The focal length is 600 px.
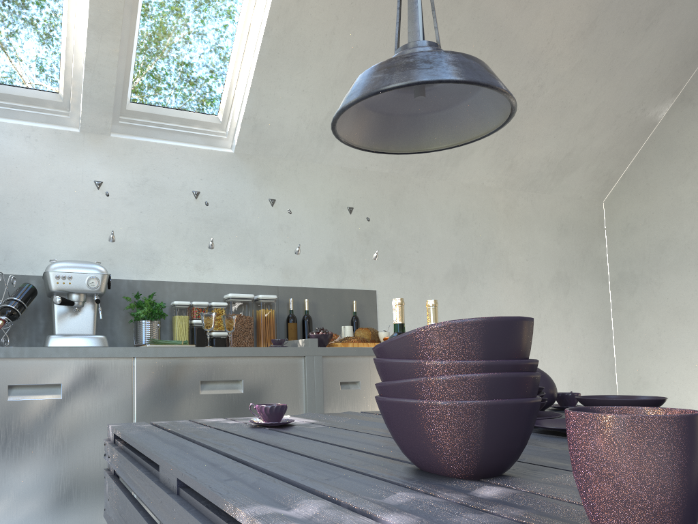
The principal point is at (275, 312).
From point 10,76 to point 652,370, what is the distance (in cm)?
514

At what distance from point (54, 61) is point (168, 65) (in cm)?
65

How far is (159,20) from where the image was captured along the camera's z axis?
11.3 feet

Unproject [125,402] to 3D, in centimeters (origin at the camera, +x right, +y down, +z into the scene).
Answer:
(-76, 45, 301)

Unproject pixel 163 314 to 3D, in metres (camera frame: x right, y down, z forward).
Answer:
(-0.65, 0.01, 3.48)

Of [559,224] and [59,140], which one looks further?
[559,224]

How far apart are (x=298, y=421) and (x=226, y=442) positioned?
48cm

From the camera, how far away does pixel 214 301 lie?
380 centimetres

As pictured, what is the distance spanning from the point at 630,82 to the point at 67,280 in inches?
170

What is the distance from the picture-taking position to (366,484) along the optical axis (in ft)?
2.48

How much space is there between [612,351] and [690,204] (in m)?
1.34

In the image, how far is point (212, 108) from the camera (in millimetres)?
3891

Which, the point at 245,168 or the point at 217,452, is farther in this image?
the point at 245,168

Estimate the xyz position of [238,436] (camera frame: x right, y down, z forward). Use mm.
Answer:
(-84, 269, 1303)

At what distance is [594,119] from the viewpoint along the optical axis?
4.63m

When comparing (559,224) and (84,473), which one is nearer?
(84,473)

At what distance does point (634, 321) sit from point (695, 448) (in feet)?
17.4

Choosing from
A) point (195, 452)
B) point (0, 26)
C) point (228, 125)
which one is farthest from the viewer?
point (228, 125)

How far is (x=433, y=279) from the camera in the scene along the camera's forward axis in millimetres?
4498

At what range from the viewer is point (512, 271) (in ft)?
15.8

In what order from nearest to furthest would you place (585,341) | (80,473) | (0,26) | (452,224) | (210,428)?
(210,428) → (80,473) → (0,26) → (452,224) → (585,341)

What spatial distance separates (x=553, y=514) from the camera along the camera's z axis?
609 millimetres

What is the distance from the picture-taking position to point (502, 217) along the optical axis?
15.8 ft
